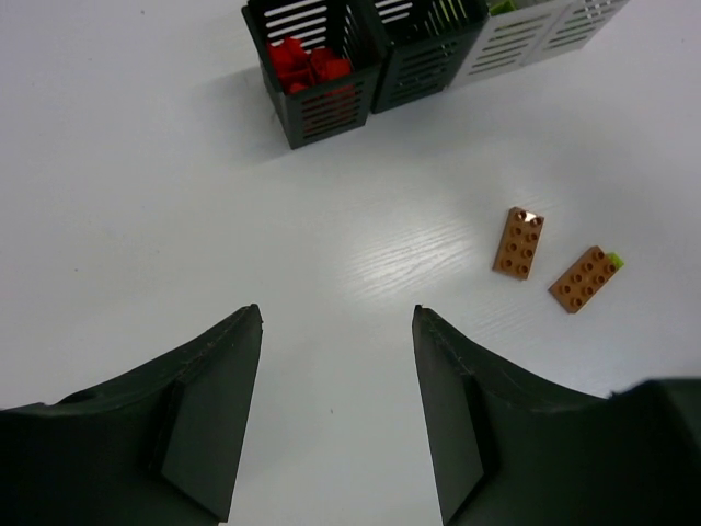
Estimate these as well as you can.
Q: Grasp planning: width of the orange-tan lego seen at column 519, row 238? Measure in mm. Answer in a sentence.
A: The span of the orange-tan lego seen at column 519, row 238 from edge to edge is 34 millimeters.
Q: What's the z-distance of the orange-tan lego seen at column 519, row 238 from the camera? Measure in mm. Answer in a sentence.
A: In this image, the depth of the orange-tan lego seen at column 519, row 238 is roughly 403 millimeters.
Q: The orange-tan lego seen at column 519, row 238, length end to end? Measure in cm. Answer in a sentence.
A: Measured along its longest side, the orange-tan lego seen at column 519, row 238 is about 6.3 centimeters.
